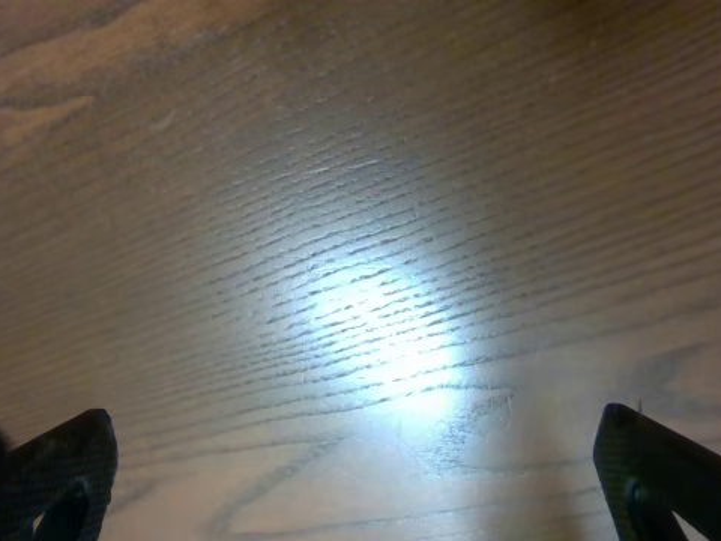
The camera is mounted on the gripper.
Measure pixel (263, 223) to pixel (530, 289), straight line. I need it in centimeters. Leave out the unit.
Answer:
11.2
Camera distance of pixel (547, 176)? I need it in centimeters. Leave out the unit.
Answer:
18.0
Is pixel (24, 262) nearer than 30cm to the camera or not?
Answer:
Yes
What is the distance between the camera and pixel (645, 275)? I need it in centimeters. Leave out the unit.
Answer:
19.4
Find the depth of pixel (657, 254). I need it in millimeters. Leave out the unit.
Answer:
190
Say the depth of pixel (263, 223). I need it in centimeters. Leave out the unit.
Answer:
19.6
